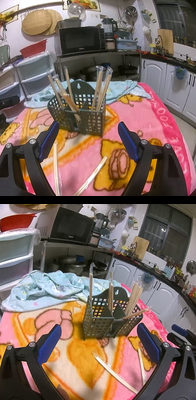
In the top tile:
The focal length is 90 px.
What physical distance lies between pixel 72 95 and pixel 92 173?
0.789ft

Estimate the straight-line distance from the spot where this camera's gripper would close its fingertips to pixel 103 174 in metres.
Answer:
0.163

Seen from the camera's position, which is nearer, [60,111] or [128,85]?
[60,111]

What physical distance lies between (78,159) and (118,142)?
12.9cm

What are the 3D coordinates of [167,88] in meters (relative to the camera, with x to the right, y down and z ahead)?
(0.996, -0.140, 1.033)

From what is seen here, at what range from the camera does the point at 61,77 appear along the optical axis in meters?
0.755

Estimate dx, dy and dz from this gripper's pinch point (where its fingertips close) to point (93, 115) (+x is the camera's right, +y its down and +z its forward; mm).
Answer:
(0, 9, 116)

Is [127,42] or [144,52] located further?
[144,52]

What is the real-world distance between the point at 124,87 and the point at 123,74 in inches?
34.22

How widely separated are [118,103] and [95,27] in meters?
0.772

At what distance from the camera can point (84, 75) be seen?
1.086 m

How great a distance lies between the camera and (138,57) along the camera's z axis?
125.1cm

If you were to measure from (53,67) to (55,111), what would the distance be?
65.3cm

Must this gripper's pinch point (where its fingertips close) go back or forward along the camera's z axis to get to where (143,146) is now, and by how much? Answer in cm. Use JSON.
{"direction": "back", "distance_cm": 6.0}

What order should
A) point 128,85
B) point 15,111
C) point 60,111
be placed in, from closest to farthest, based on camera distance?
point 60,111 → point 128,85 → point 15,111

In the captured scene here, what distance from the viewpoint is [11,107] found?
621 mm

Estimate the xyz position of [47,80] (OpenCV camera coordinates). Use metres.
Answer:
(-0.463, -0.163, 0.758)

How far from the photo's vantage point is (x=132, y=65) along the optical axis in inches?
56.72

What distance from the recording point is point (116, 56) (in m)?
1.443

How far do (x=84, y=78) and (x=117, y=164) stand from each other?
1020mm

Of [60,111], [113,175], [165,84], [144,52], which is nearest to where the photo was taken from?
[113,175]

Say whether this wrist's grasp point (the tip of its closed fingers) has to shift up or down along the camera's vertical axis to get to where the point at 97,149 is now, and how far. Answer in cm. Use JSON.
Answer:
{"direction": "down", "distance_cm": 11.4}

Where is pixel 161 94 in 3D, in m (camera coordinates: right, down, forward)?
(0.965, -0.055, 1.166)

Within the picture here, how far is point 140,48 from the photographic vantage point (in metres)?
1.275

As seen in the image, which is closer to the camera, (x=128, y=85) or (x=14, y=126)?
(x=14, y=126)

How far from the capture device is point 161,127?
281 millimetres

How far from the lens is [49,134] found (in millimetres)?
81
